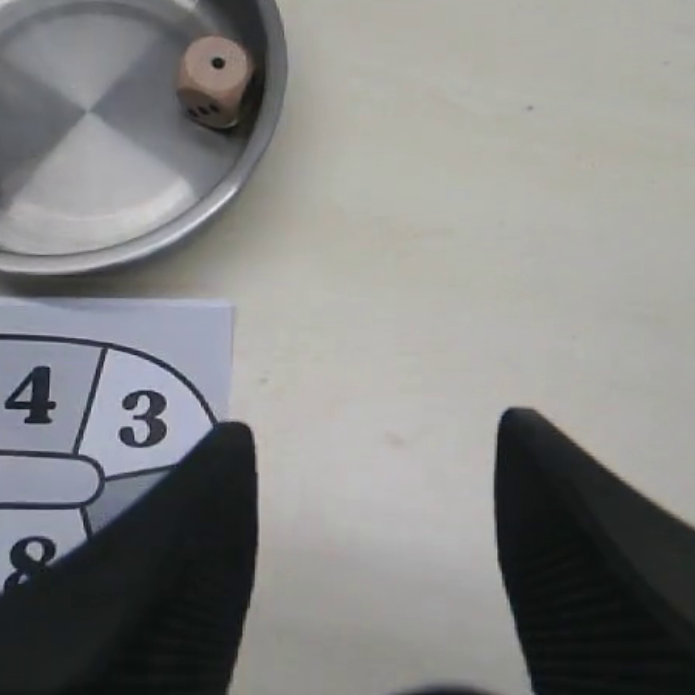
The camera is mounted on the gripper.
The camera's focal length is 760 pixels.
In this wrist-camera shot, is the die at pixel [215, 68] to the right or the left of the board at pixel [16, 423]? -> Right.
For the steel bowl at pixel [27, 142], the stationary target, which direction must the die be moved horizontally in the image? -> Left.
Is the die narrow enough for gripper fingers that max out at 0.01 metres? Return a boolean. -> False
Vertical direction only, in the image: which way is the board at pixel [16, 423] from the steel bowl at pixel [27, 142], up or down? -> Down.
